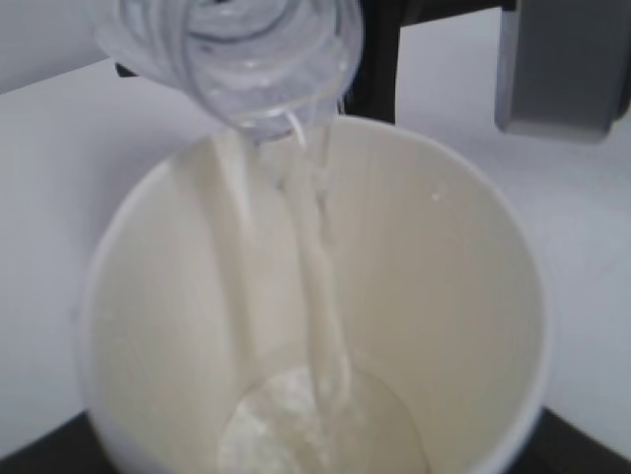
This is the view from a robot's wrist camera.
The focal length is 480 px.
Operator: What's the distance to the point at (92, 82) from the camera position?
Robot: Depth: 39.3 cm.
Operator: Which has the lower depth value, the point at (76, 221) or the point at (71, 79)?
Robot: the point at (76, 221)
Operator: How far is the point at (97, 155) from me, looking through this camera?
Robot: Roughly 31.8 cm from the viewpoint.
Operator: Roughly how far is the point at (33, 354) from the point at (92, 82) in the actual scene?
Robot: Best guess: 25.6 cm.
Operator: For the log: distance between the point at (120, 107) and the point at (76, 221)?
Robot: Straight line: 12.7 cm.
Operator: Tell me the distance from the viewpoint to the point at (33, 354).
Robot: It's 20.8 cm away.
